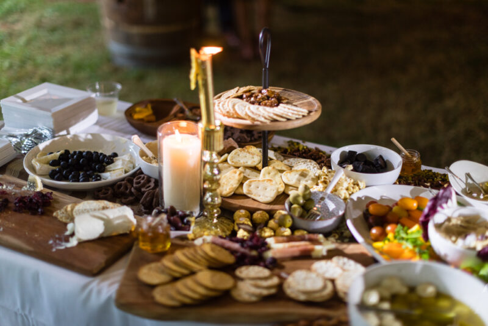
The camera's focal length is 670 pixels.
* **lens-to-white serving platter near (x=383, y=199) distance:** 1.36 m.
* **the white ceramic bowl near (x=82, y=146) distance from viewpoint:** 1.60 m.
* **camera-to-glass candle holder near (x=179, y=165) distance:** 1.29 m.
* **the round wooden tray near (x=280, y=125) camera depth:** 1.30 m.
* **depth reading for the spot at pixel (x=382, y=252):** 1.20 m.
* **the spot at pixel (x=266, y=123) depth estimate:** 1.30 m.
* **proximity winner the spot at pixel (x=320, y=279) vs the spot at pixel (x=266, y=225):** The spot at pixel (x=320, y=279).
* **estimated 3D distance, the spot at pixel (x=266, y=123) to the round wooden tray near (x=280, y=125):** 0.03 m.
